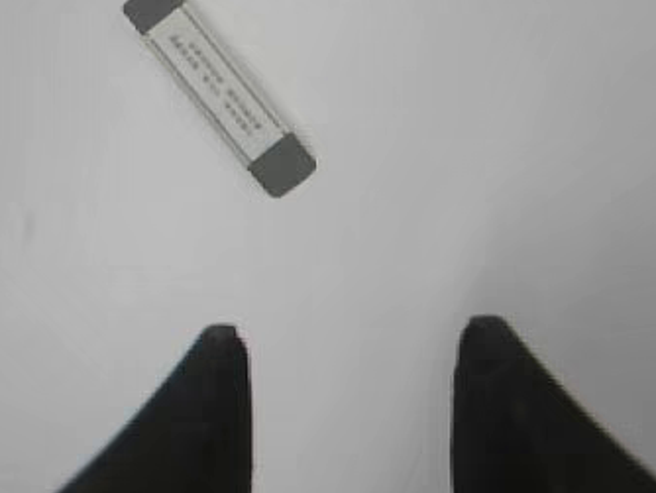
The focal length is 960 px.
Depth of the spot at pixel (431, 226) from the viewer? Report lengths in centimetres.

It's about 24.8 cm away.

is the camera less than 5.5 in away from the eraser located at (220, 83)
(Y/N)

N.

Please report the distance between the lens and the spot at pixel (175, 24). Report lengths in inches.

It's about 9.6 in away.

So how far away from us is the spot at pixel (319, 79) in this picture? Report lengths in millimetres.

Depth: 251 mm.

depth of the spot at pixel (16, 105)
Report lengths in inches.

Roughly 10.0 in.

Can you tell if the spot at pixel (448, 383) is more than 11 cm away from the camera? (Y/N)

Y.

